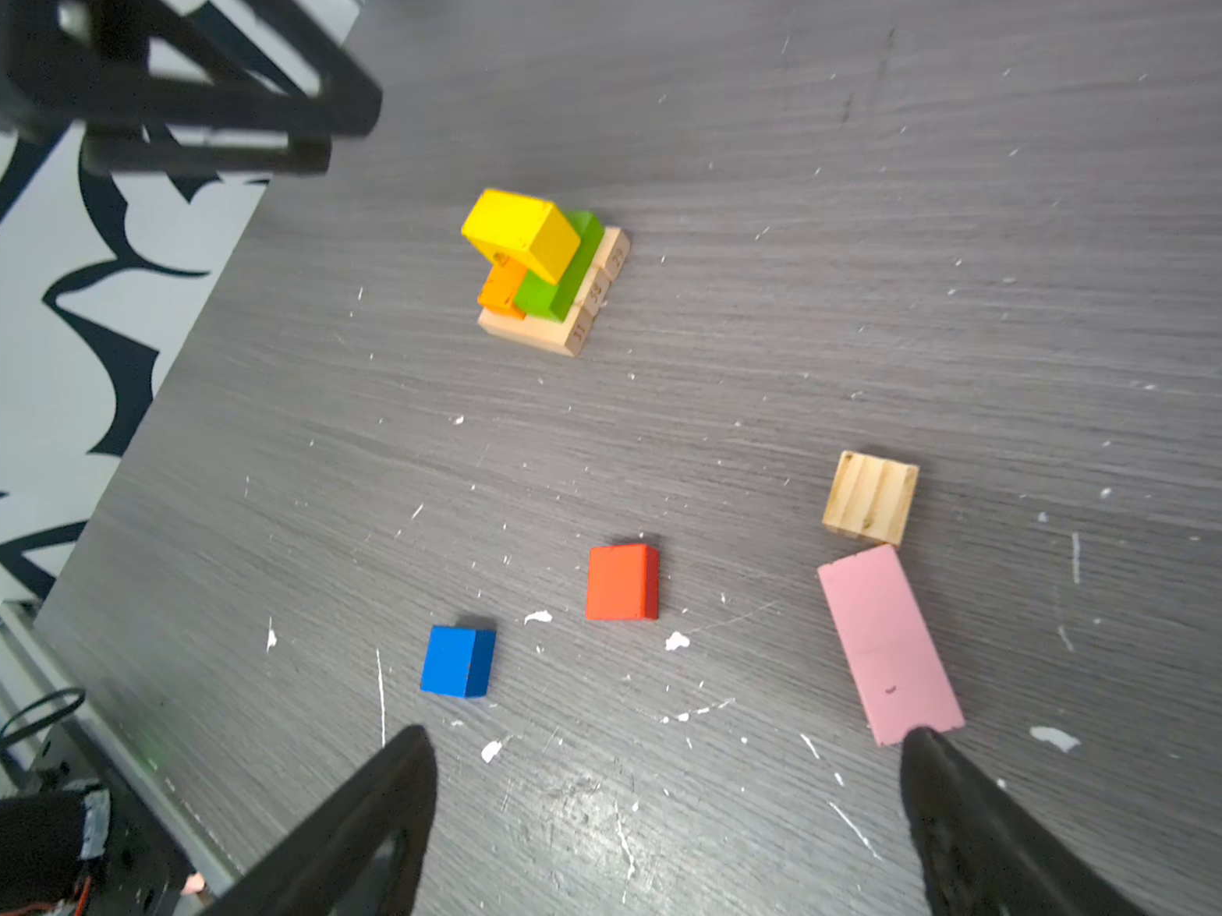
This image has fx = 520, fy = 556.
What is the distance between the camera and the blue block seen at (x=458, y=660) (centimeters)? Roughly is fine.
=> 26 cm
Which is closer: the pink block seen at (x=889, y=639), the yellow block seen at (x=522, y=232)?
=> the pink block
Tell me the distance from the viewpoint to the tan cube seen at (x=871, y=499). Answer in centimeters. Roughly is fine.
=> 20 cm
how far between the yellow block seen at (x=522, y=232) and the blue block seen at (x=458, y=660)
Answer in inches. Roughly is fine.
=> 8 in
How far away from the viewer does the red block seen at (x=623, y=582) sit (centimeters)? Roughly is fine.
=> 23 cm
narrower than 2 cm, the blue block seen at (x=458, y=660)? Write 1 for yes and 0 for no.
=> 0
